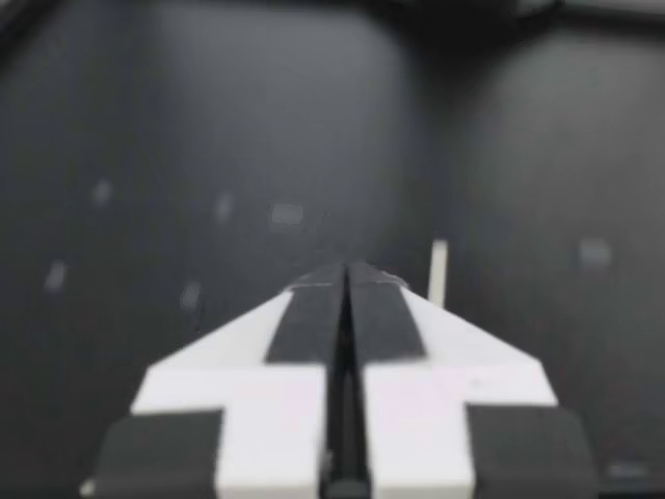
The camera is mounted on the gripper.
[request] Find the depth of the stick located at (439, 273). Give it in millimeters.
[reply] Maybe 423 millimetres.
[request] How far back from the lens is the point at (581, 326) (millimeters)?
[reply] Depth: 401 millimetres.
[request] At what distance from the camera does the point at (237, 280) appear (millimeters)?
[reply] Looks like 419 millimetres.
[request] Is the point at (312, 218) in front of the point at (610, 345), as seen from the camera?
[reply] Nope.
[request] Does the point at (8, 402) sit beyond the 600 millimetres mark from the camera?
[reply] Nope.
